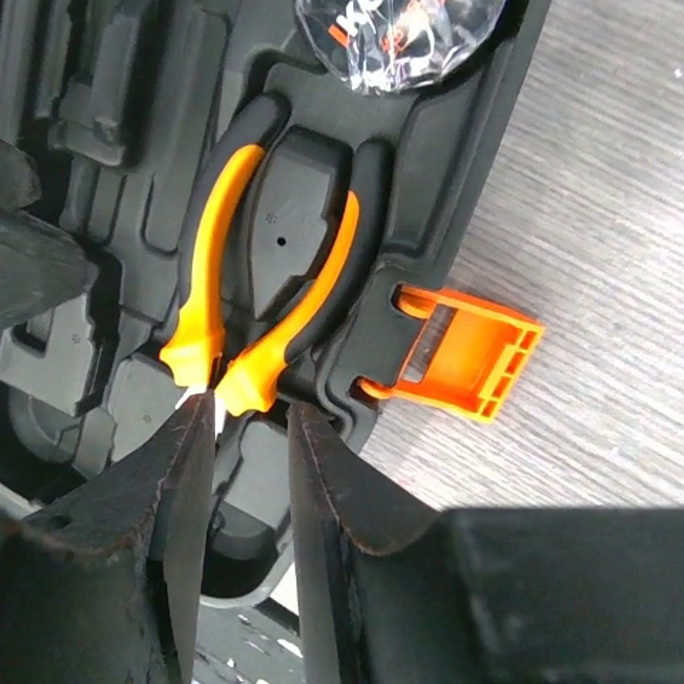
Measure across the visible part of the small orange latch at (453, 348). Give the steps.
True size ~ 3.7 cm
Edge pixels: (428, 405), (477, 298)
Apparent size = sqrt((477 - 428)**2 + (405 - 298)**2) = 118 px
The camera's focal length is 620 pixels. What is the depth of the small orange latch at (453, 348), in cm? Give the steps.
Depth = focal length * true size / apparent size = 620 * 3.7 / 118 = 19.4 cm
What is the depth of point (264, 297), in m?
0.198
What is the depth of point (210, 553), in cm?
23.7
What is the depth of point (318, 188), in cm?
18.3
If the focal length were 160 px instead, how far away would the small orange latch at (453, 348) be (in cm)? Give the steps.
Depth = focal length * true size / apparent size = 160 * 3.7 / 118 = 5.0 cm
